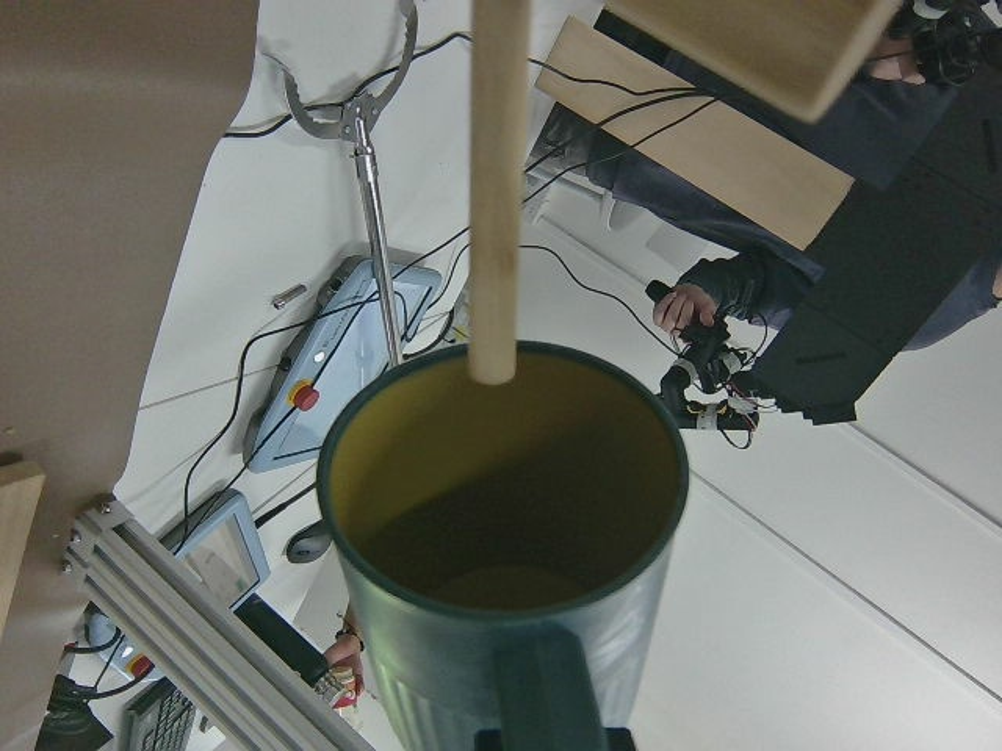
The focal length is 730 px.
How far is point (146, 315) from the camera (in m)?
0.45
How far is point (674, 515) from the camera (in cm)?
14.5
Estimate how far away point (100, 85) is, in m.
0.33
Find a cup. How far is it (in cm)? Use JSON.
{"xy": [503, 517], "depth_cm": 20.7}
